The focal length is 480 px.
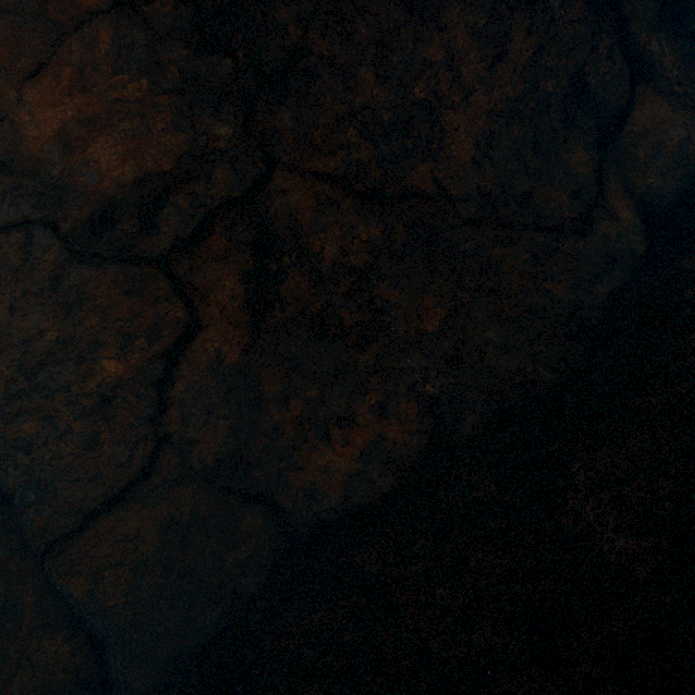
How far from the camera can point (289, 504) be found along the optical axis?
11.9 ft

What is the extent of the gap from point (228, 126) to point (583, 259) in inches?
127

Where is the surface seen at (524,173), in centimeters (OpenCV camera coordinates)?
(175, -172, 449)

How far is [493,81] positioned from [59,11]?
3.50 meters

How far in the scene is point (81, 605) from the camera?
132 inches

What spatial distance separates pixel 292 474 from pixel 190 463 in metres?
0.75

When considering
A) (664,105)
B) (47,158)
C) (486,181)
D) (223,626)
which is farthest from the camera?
(664,105)

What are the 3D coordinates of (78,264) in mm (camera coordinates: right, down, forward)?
(-1851, -588, 3454)

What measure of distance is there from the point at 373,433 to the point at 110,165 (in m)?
2.81

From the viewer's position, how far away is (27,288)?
3.44m

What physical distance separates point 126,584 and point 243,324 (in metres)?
1.89

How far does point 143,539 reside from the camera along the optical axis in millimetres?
3409

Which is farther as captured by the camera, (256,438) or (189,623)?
(256,438)

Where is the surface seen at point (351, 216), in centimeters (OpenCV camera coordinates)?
(4, -105, 378)

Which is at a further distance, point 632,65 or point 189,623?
point 632,65

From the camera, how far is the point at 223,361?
12.3 feet

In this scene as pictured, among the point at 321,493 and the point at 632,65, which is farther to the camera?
the point at 632,65

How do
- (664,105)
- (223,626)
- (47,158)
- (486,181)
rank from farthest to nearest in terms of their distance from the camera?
(664,105)
(486,181)
(47,158)
(223,626)

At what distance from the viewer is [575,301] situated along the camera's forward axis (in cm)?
372

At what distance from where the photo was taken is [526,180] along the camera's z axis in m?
4.48

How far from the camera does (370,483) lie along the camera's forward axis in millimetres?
3653

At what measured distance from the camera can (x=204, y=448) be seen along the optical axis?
373cm

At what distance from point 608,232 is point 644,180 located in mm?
1153
